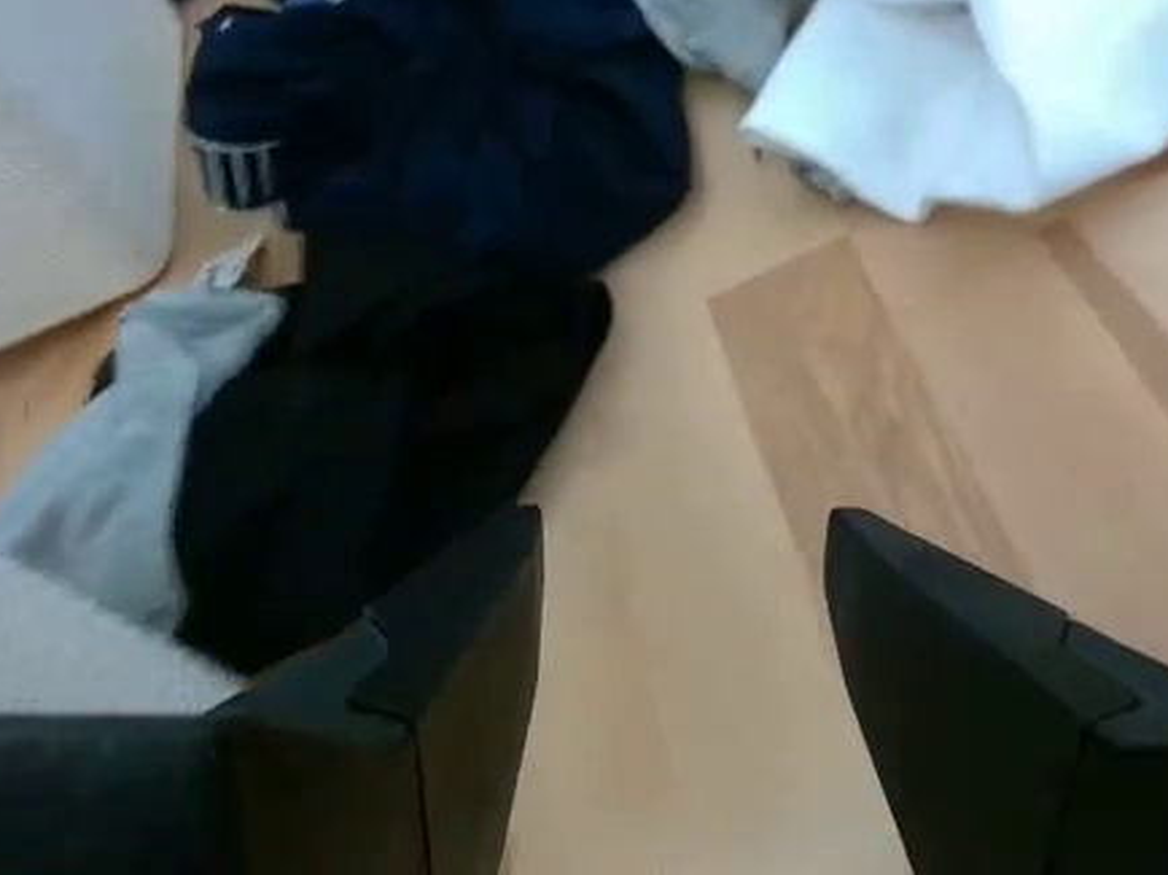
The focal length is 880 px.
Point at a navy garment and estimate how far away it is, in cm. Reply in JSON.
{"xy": [456, 103], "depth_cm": 29.3}
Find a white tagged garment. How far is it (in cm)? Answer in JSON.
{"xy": [79, 523], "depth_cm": 24.1}
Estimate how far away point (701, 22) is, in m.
0.307
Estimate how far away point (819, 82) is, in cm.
26.4
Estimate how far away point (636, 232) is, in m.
0.287
